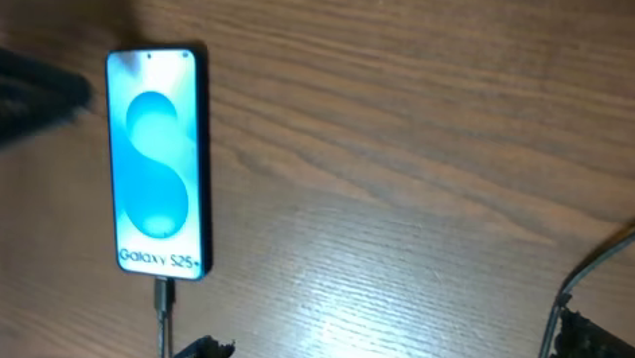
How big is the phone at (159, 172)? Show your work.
Real size ≈ 15.6 cm
Edge pixels: (156, 47), (162, 274)
Size in pixels = √((162 - 156)² + (274 - 47)²) = 227 px
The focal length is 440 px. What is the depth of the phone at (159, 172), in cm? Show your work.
Depth = focal length × real size / size in pixels = 440 × 15.6 / 227 = 30.2 cm
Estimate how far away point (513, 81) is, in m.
0.246
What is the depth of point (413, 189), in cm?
26.7
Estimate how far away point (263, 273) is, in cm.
29.9
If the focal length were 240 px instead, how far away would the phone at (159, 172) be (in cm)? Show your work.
Depth = focal length × real size / size in pixels = 240 × 15.6 / 227 = 16.5 cm
